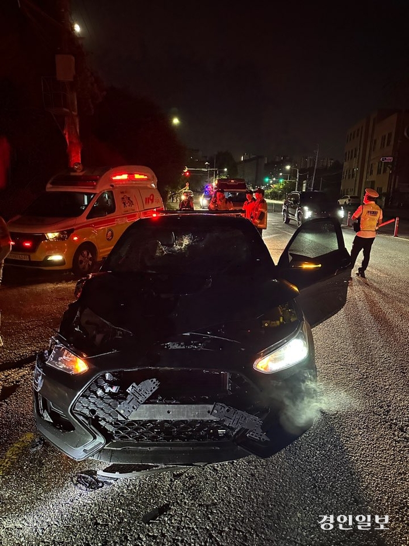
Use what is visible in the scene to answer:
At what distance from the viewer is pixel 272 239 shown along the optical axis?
14117mm

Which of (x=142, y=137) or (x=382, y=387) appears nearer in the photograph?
(x=382, y=387)

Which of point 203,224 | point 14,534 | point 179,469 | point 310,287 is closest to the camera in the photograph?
point 14,534

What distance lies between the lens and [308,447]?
9.16 feet

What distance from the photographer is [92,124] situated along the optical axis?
23.6 meters

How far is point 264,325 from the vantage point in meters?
2.60

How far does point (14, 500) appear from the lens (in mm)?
2281

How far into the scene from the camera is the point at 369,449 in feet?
9.10

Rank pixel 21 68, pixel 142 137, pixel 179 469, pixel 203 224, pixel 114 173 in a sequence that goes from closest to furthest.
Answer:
pixel 179 469 < pixel 203 224 < pixel 114 173 < pixel 21 68 < pixel 142 137

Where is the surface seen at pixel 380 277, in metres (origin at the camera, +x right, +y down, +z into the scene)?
(3.89, 0.10, 8.34)

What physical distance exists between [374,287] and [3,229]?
21.6 ft

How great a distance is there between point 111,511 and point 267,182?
164 ft

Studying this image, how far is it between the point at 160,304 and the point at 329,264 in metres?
1.96

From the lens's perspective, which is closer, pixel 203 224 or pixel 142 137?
pixel 203 224

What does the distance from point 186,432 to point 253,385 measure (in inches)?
18.5

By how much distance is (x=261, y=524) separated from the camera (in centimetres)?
213

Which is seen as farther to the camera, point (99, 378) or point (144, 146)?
point (144, 146)

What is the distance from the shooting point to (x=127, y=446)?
2.15 metres

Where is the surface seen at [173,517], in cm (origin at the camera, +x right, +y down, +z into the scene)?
(-18, 140, 217)

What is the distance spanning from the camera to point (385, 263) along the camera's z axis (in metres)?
10.0

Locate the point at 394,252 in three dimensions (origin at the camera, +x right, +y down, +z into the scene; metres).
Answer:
(6.02, -0.65, 11.97)

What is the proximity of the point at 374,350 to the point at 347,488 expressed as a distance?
8.20 feet

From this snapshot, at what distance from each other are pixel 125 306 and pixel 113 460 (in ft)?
3.51
